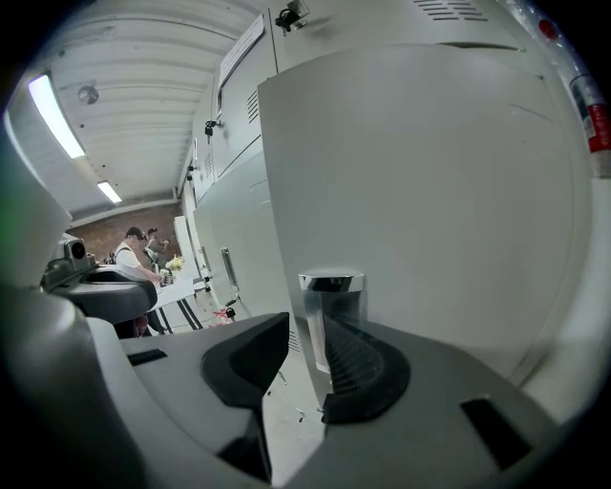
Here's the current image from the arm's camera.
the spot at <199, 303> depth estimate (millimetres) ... 2339
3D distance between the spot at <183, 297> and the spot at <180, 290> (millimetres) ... 156
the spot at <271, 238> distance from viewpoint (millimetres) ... 213
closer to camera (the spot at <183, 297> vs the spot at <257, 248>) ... spot at <257, 248>
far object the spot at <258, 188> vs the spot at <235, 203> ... spot at <235, 203>
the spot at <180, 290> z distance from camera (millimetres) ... 1340
